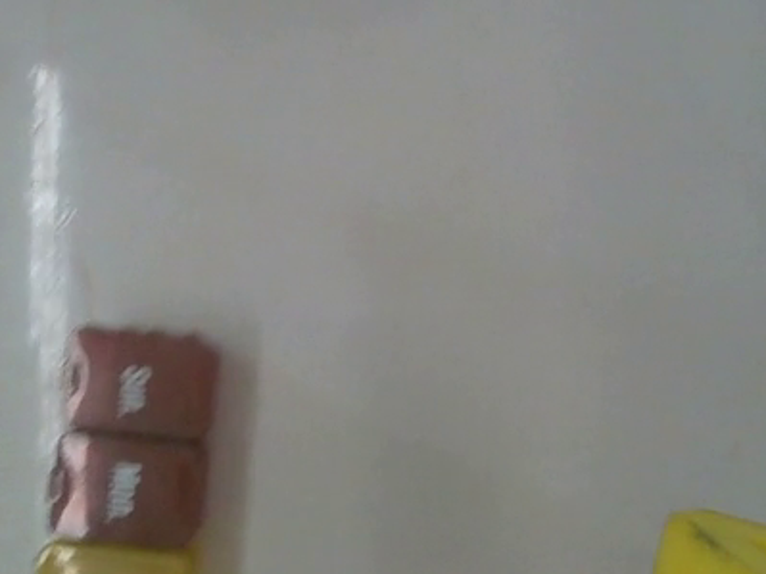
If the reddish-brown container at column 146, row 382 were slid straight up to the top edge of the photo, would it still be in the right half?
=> no
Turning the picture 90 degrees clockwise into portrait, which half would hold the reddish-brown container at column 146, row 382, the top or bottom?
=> top
